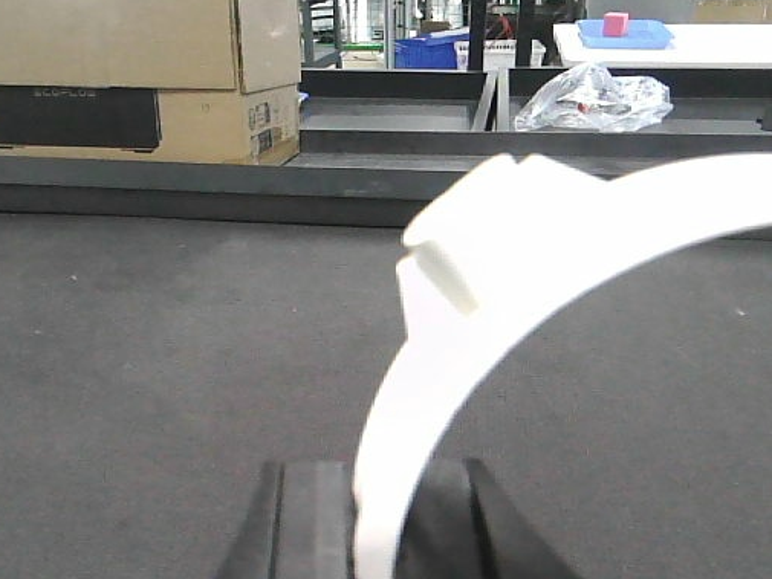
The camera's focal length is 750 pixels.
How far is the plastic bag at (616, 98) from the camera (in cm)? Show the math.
Real size ≈ 26.8 cm
Opposite edges: (534, 97), (669, 99)
Size in pixels = √((669 − 534)² + (99 − 97)²) = 135 px
Distance from the camera = focal length × real size ÷ size in pixels = 750 × 26.8 ÷ 135 = 148.9 cm
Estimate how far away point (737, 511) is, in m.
0.52
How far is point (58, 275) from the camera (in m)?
0.86
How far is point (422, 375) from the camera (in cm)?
10.4
